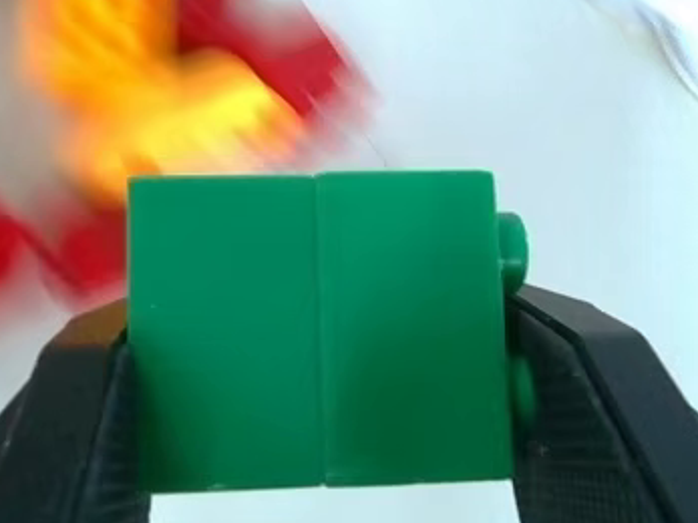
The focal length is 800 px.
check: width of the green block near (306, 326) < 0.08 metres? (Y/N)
Y
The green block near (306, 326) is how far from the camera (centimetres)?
8.4
